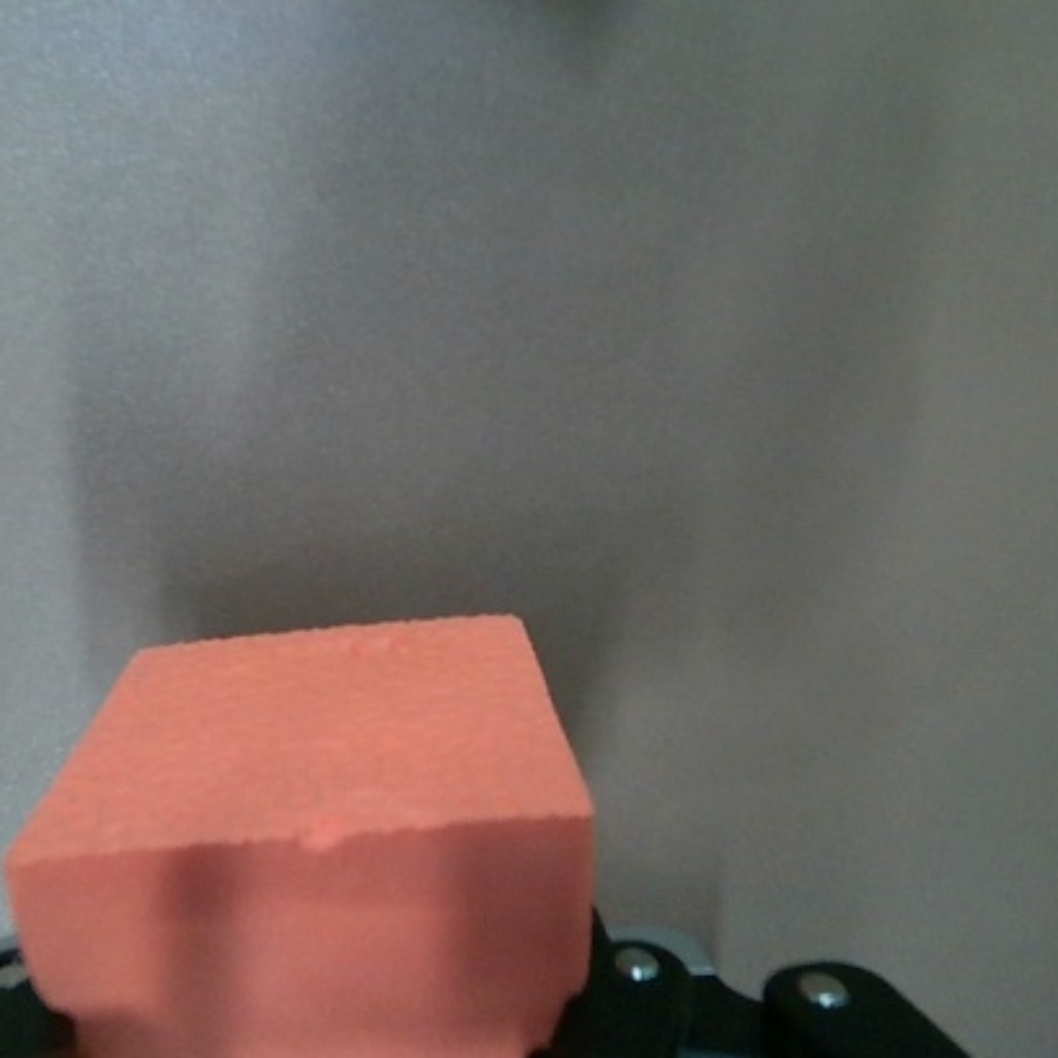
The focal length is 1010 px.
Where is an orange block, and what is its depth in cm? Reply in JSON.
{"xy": [301, 867], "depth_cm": 9.5}
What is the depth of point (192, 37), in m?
0.161
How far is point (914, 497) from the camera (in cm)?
18.2
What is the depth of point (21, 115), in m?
0.160
